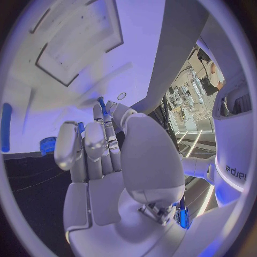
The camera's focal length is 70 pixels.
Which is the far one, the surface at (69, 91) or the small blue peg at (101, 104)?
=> small blue peg at (101, 104)
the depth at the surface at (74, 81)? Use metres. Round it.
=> 0.07
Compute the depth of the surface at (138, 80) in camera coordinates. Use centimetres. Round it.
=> 15
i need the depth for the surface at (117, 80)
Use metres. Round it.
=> 0.11
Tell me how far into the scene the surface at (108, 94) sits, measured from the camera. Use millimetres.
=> 134
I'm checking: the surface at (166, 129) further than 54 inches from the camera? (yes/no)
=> no
